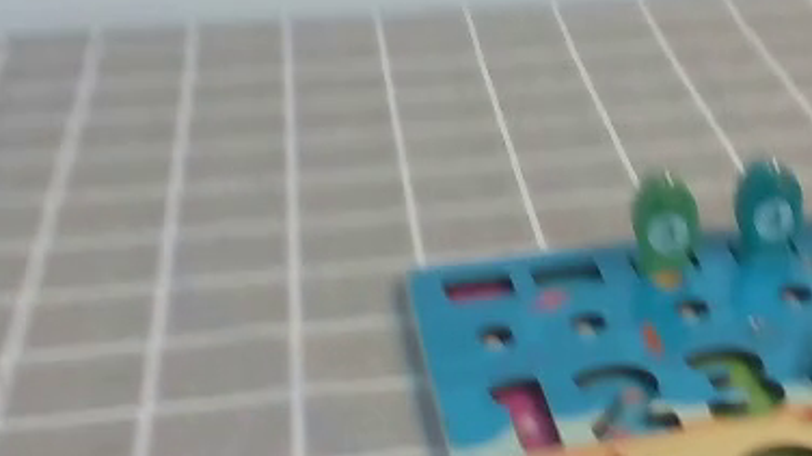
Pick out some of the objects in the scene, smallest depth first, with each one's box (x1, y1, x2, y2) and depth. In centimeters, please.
- green puzzle peg: [633, 173, 700, 283], 46.9 cm
- green puzzle peg: [734, 158, 803, 253], 47.8 cm

